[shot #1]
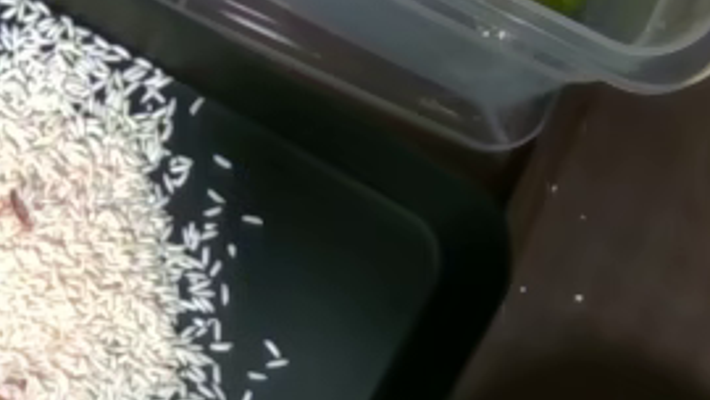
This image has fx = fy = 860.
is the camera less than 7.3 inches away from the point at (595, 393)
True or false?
False
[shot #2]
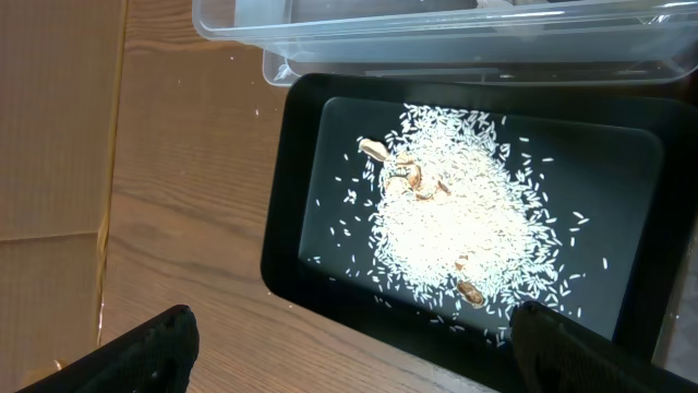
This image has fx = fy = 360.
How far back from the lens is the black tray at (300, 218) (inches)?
Roughly 13.0 inches
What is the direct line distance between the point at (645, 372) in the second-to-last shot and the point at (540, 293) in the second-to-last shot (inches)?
Roughly 1.7 inches
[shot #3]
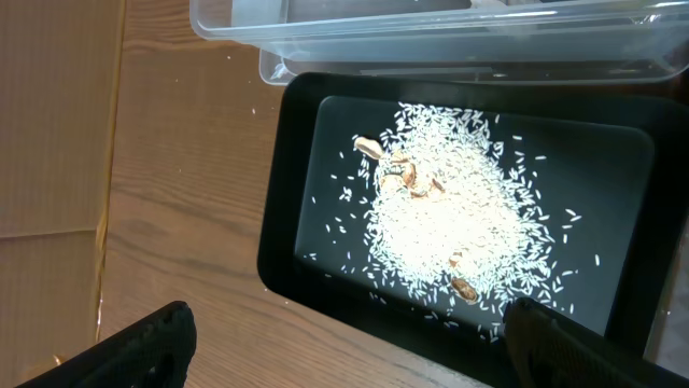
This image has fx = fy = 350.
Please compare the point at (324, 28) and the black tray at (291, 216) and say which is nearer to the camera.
The point at (324, 28)
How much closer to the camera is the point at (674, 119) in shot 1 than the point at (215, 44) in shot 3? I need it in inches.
3.5 inches
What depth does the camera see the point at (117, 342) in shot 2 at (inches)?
Roughly 2.8 inches
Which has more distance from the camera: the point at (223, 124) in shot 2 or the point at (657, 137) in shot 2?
The point at (223, 124) in shot 2
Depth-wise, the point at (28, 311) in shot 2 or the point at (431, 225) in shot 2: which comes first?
The point at (431, 225) in shot 2
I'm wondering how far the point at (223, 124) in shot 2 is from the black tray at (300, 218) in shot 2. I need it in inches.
Roughly 5.6 inches
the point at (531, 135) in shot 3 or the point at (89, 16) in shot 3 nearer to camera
The point at (531, 135) in shot 3
